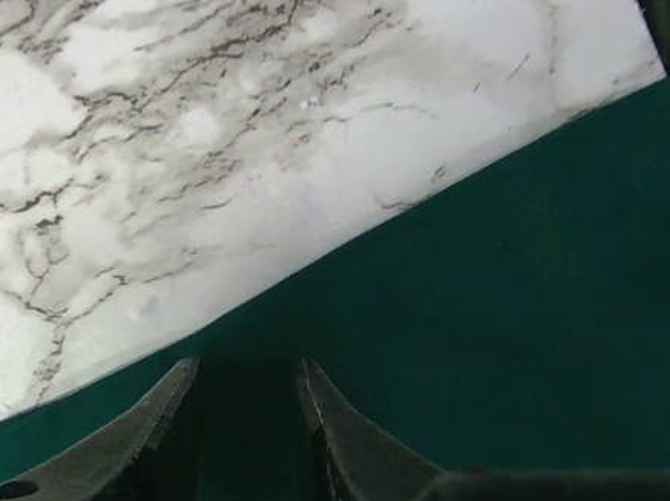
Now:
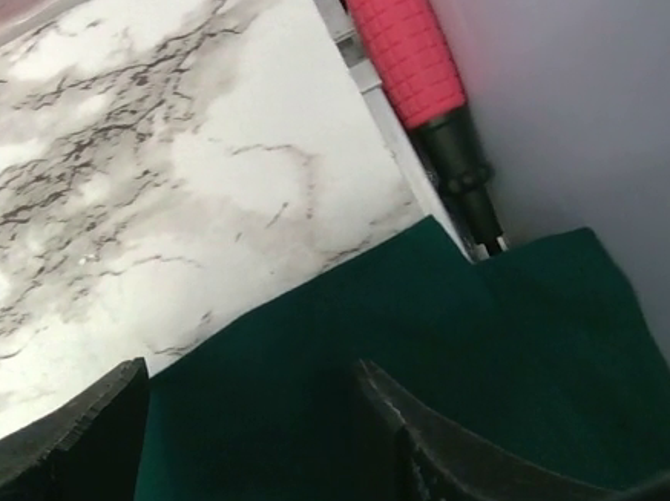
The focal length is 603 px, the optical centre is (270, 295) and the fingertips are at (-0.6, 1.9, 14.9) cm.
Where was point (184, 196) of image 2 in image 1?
[419, 41]
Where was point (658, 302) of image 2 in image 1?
out of view
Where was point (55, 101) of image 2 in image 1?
out of view
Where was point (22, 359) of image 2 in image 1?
[232, 210]
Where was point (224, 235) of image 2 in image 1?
[461, 85]
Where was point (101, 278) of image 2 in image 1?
[325, 124]
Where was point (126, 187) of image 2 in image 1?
[355, 26]
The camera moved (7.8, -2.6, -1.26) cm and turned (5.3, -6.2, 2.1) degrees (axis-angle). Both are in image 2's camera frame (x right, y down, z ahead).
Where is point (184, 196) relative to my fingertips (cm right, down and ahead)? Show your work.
In image 1: (419, 41)
Lens distortion: small
Corrected for the turn = (419, 41) rotated by (-5.3, 6.2, -2.1) degrees = (475, 91)
Parallax in x = 475 - 184 = 291 px
Pixels from centre = 475 - 270 = 205 px
Depth = (focal length * move right - pixels from centre * move ahead) / parallax = (603 * 7.8 - 205 * (-1.26)) / 291 = (4703.4 - (-258.3)) / 291 = 4961.7 / 291 = 17.1 cm
Right of the camera = (x - centre x) * depth / focal length = (184 - 270) * 17.1 / 603 = -2.4 cm
Down from the camera = (y - centre y) * depth / focal length = (196 - 295) * 17.1 / 603 = -2.8 cm
Offset = (right, down, depth) - fingertips = (-2.4, -2.8, 17.1) - (-0.6, 1.9, 14.9) = (-1.8, -4.7, 2.2) cm
If I closed now, would that point be between the fingertips? no
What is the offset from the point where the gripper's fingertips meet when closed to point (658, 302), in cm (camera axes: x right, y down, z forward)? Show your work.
In image 1: out of view, so can't triangulate
Depth: about 13.7 cm
Right of the camera = (x - centre x) * depth / focal length = (658 - 270) * 13.7 / 603 = 8.8 cm
Down from the camera = (y - centre y) * depth / focal length = (302 - 295) * 13.7 / 603 = 0.2 cm
Offset = (right, down, depth) - fingertips = (8.8, 0.2, 13.7) - (-0.6, 1.9, 14.9) = (9.4, -1.7, -1.2) cm
If I closed now, would that point be between the fingertips? no
